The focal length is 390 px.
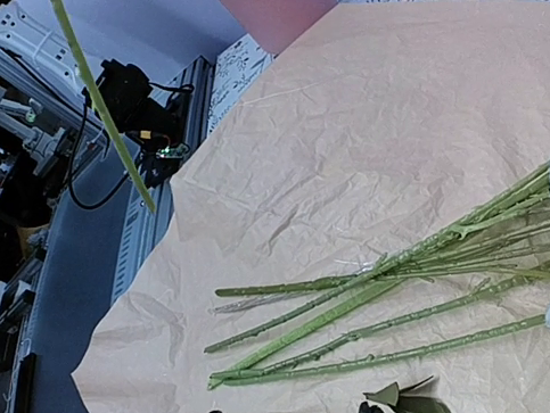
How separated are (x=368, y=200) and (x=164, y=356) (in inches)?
9.13

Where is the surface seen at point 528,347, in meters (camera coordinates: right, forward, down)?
(0.130, 0.160, 0.071)

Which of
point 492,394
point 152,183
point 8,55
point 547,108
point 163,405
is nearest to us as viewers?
point 492,394

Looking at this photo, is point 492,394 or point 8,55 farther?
point 8,55

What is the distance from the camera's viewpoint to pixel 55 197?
138.6cm

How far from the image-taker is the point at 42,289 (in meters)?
0.690

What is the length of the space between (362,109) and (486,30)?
13.7 cm

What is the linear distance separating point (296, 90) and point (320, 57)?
0.045 metres

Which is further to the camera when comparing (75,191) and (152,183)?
(75,191)

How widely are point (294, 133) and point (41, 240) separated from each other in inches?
45.68

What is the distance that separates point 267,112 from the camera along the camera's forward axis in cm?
36.6

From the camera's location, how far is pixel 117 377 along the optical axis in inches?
13.09

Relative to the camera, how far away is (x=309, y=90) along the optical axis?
353 millimetres

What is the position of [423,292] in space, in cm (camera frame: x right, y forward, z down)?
(8.8, 21.6, 5.1)

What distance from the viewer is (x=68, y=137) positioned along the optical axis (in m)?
1.218

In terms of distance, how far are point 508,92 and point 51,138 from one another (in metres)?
1.458

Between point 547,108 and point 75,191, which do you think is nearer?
point 547,108

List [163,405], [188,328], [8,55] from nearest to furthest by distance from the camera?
1. [163,405]
2. [188,328]
3. [8,55]

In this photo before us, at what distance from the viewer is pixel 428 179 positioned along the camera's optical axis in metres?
0.254

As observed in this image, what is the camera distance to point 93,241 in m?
0.599

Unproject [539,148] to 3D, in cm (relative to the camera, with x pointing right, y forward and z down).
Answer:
(17.1, 21.1, -4.0)

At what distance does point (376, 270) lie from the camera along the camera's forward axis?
21.2cm

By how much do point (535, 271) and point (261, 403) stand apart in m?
0.199
